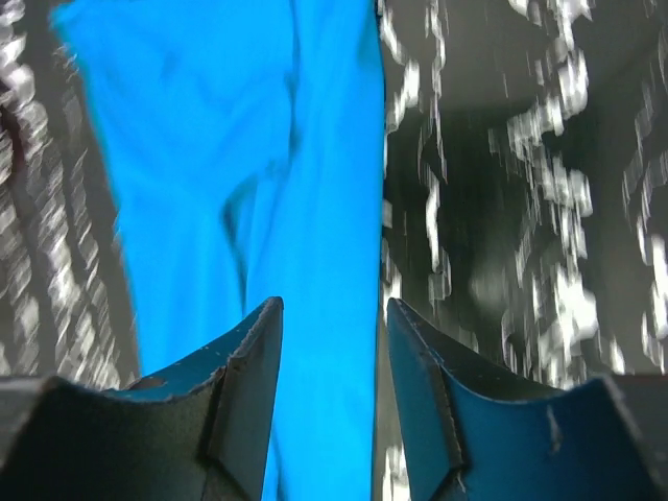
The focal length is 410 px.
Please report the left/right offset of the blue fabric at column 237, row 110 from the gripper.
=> left: 7.6 cm
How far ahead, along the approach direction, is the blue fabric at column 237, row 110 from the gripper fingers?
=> 20.8 cm
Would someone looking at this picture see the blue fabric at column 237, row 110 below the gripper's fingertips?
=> no
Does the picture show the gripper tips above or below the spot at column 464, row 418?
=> above
